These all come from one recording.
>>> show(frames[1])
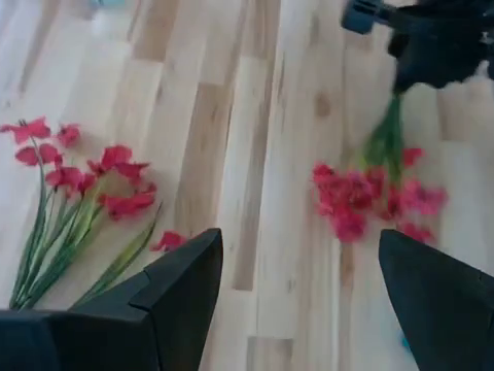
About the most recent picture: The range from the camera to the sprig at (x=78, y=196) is 316 mm.
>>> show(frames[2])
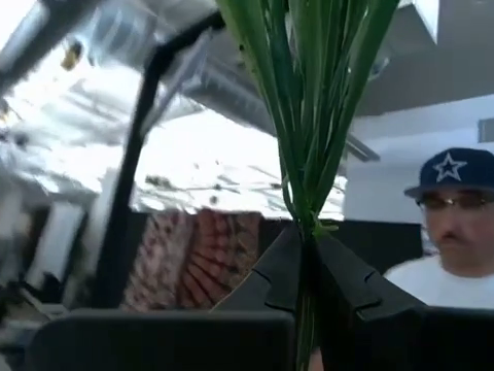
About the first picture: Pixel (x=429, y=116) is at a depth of 412 mm.
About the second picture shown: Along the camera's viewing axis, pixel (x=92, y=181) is 5145 mm out.
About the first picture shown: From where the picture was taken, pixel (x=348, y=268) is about 339 mm away.
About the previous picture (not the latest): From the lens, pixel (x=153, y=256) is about 328 mm away.
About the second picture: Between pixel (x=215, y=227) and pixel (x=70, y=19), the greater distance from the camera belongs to pixel (x=215, y=227).
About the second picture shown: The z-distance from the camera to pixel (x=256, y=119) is 3125 mm.
